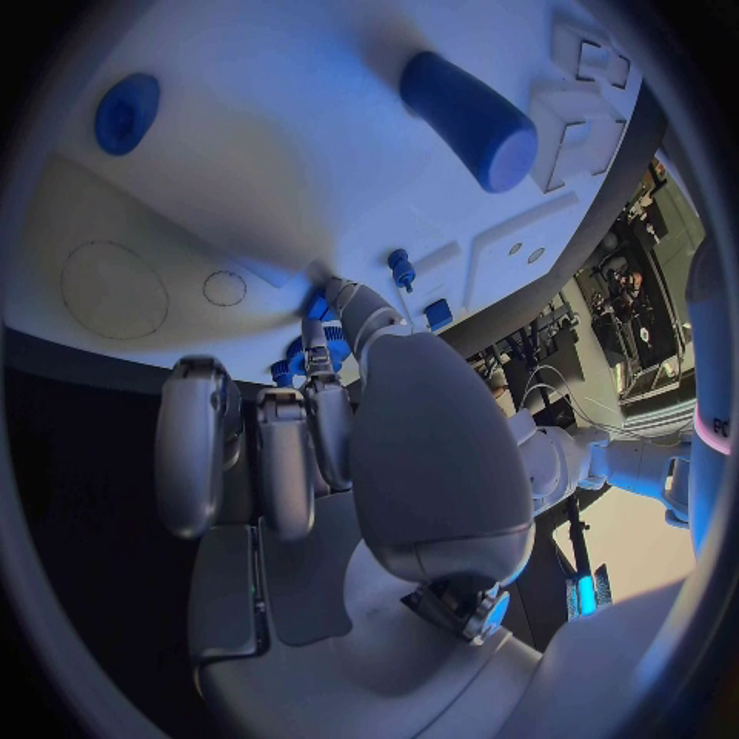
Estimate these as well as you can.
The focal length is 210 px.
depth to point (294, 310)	13.3 centimetres
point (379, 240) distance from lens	10.8 centimetres
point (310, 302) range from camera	13.0 centimetres
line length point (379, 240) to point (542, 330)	156.5 centimetres
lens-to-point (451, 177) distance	8.3 centimetres
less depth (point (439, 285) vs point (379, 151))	Point (379, 151)
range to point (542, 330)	109.3 centimetres
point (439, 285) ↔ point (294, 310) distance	11.1 centimetres
